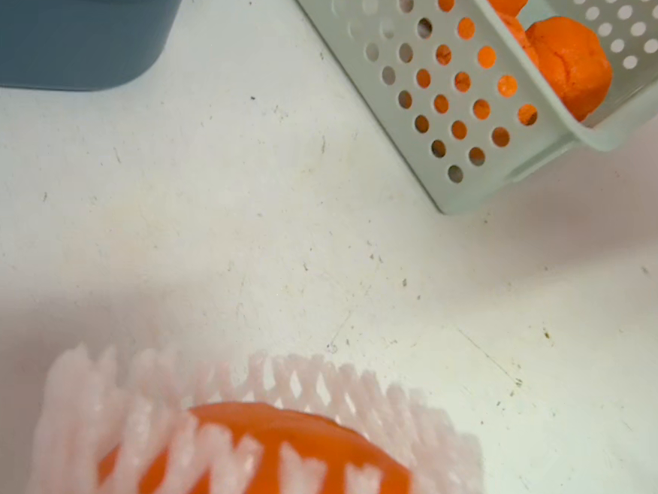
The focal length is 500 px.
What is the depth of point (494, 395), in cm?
23.9
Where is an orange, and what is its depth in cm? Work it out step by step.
Pixel: (572, 61)
Edge pixels: (544, 20), (602, 102)
Size in the image = √((602 − 544)² + (102 − 20)²) = 100 px
Real size ≈ 5.4 cm
Depth = focal length × real size ÷ size in the image = 500 × 5.4 ÷ 100 = 27.0 cm
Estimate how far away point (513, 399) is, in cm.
24.3
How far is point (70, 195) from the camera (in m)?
0.19
